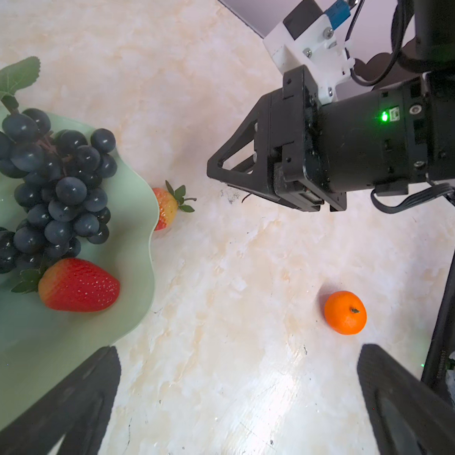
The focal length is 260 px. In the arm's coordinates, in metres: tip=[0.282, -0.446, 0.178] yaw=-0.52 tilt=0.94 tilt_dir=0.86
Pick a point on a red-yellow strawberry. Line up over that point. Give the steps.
Red-yellow strawberry: pixel (77, 286)
Going straight down, the gripper lands at: (188, 355)
Gap right in the image ≈ -0.094 m
Gap up in the image ≈ 0.047 m
Image right, in the arm's axes = (cos(yaw), sin(yaw)) = (cos(-0.52), sin(-0.52)) = (0.868, -0.497)
Image up, in the arm's axes = (-sin(yaw), cos(yaw)) = (0.497, 0.868)
Move = gap right × image right + gap up × image up = -0.094 × (0.868, -0.497) + 0.047 × (0.497, 0.868) = (-0.058, 0.088) m
New position = tip + move = (0.282, -0.446) + (-0.058, 0.088) = (0.224, -0.358) m
Distance to move = √((-0.058)² + 0.088²) = 0.105 m
Lined up to begin with (within 0.02 m)? 0.105 ≥ 0.02, so no
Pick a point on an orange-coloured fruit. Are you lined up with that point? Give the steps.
Orange-coloured fruit: pixel (345, 311)
Going straight down, the gripper lands at: (188, 355)
Gap right in the image ≈ 0.157 m
Gap up in the image ≈ 0.037 m
Image right, in the arm's axes = (cos(yaw), sin(yaw)) = (cos(-0.52), sin(-0.52)) = (0.868, -0.497)
Image up, in the arm's axes = (-sin(yaw), cos(yaw)) = (0.497, 0.868)
Move = gap right × image right + gap up × image up = 0.157 × (0.868, -0.497) + 0.037 × (0.497, 0.868) = (0.155, -0.046) m
New position = tip + move = (0.282, -0.446) + (0.155, -0.046) = (0.437, -0.492) m
Distance to move = √(0.155² + (-0.046)²) = 0.162 m
Lined up (within 0.02 m)? 0.162 ≥ 0.02, so no
